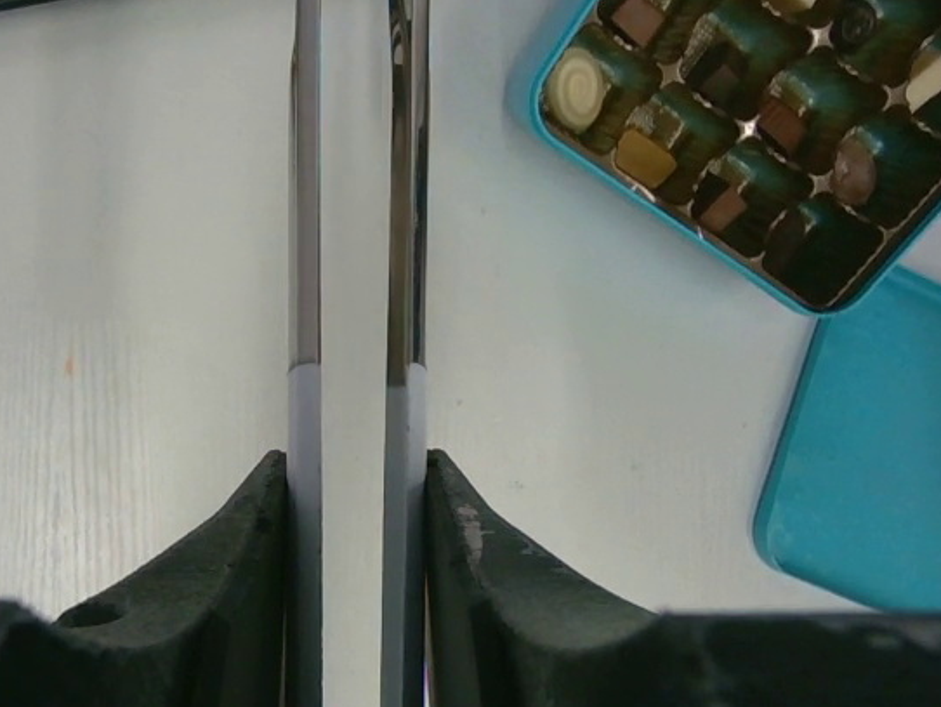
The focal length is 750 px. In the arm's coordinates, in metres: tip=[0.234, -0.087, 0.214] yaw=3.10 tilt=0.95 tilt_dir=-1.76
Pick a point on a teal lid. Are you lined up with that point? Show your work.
Teal lid: pixel (910, 499)
Spot straight below the gripper: (269, 434)
Gap right in the image ≈ 0.363 m
Gap up in the image ≈ -0.041 m
Image right, in the arm's axes = (cos(yaw), sin(yaw)) = (cos(3.10), sin(3.10)) = (-0.999, 0.042)
Image up, in the arm's axes = (-sin(yaw), cos(yaw)) = (-0.042, -0.999)
Move = gap right × image right + gap up × image up = 0.363 × (-0.999, 0.042) + (-0.041) × (-0.042, -0.999) = (-0.361, 0.056) m
New position = tip + move = (0.234, -0.087) + (-0.361, 0.056) = (-0.127, -0.031) m
Distance to move = √((-0.361)² + 0.056²) = 0.365 m
Lined up (within 0.02 m)? 0.365 ≥ 0.02, so no
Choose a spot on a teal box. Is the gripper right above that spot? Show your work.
Teal box: pixel (747, 99)
Spot straight below the gripper: (269, 434)
Gap right in the image ≈ 0.213 m
Gap up in the image ≈ 0.153 m
Image right, in the arm's axes = (cos(yaw), sin(yaw)) = (cos(3.10), sin(3.10)) = (-0.999, 0.042)
Image up, in the arm's axes = (-sin(yaw), cos(yaw)) = (-0.042, -0.999)
Move = gap right × image right + gap up × image up = 0.213 × (-0.999, 0.042) + 0.153 × (-0.042, -0.999) = (-0.219, -0.144) m
New position = tip + move = (0.234, -0.087) + (-0.219, -0.144) = (0.015, -0.231) m
Distance to move = √((-0.219)² + (-0.144)²) = 0.262 m
Lined up (within 0.02 m)? 0.262 ≥ 0.02, so no
